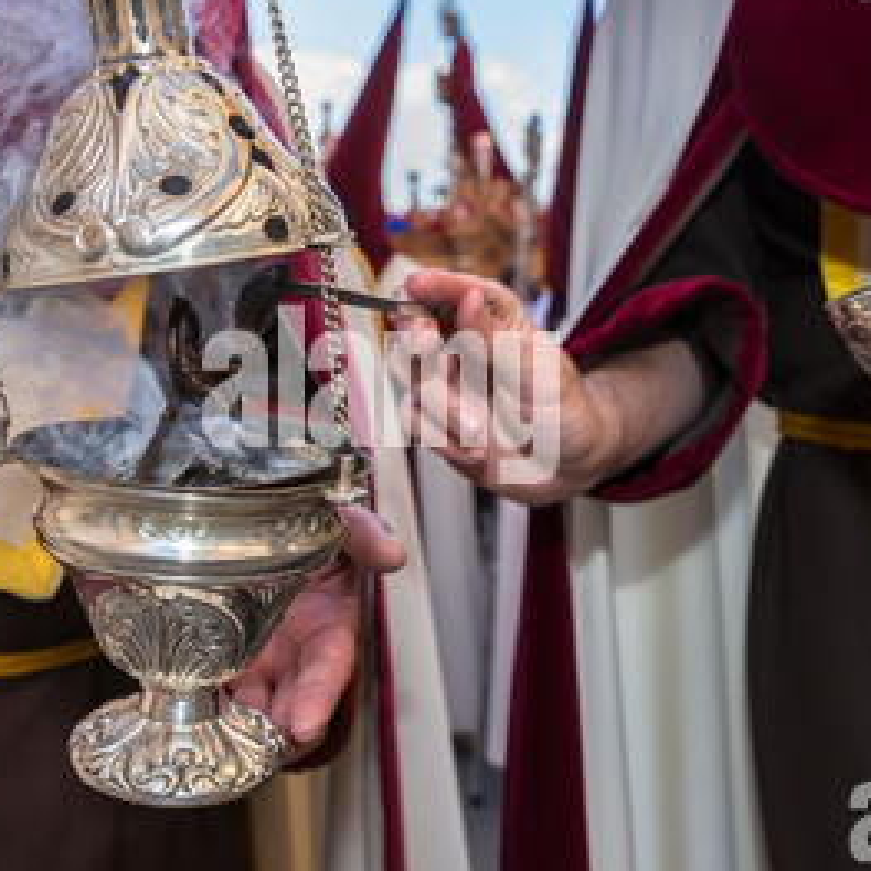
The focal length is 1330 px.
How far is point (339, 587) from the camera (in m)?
0.718
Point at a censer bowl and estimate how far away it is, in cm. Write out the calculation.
Location: (183, 611)
Edges: (177, 806), (187, 488)
Size in pixels = √((187 - 177)² + (806 - 488)²) = 318 px
Real size ≈ 12.0 cm
Distance = focal length · real size / size in pixels = 1330 · 12.0 / 318 = 50.2 cm
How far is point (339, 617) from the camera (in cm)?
70.0
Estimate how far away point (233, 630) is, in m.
0.504
